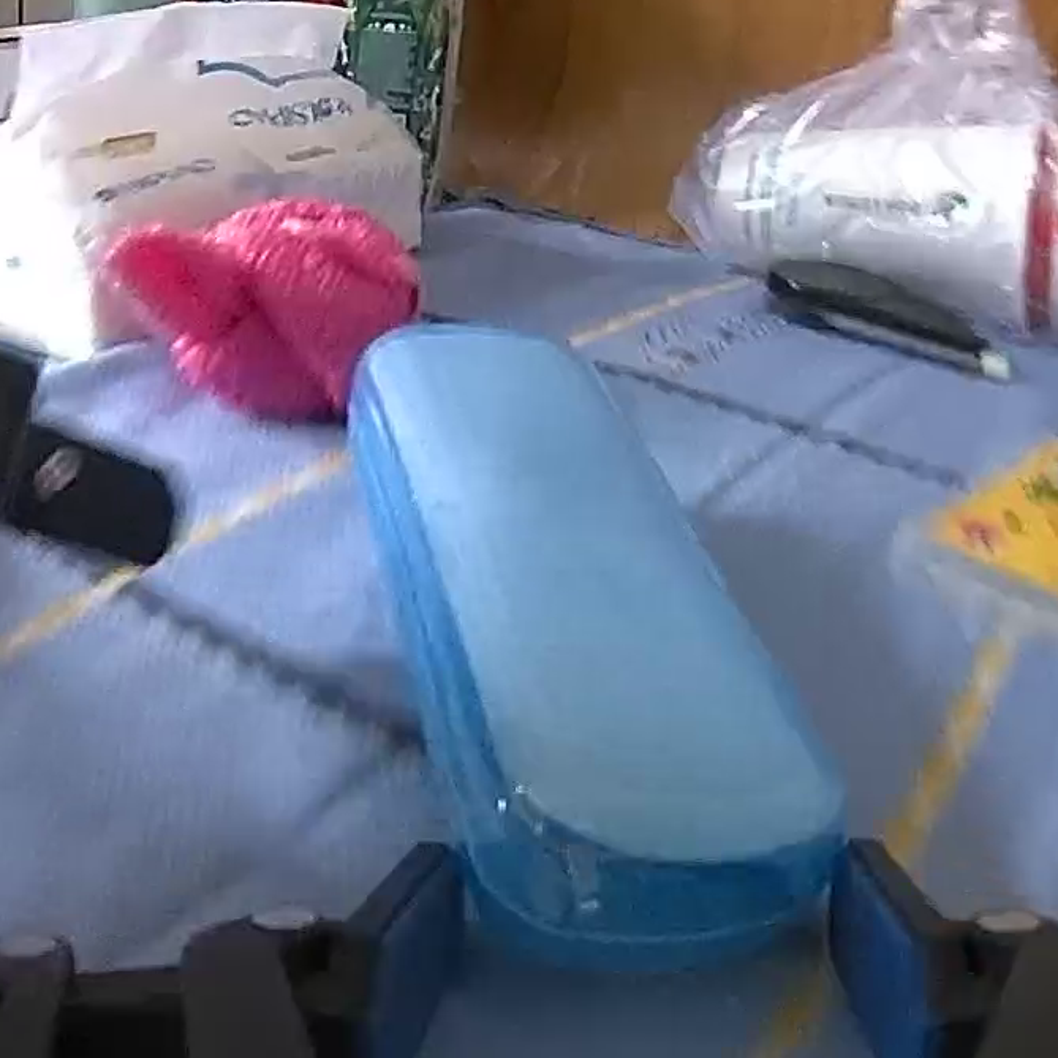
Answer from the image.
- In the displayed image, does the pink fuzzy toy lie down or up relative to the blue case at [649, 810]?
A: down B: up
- B
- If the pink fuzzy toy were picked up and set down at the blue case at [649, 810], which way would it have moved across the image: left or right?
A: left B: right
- B
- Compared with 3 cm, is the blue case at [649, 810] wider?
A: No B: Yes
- B
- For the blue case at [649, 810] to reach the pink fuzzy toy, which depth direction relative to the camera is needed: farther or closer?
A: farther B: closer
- A
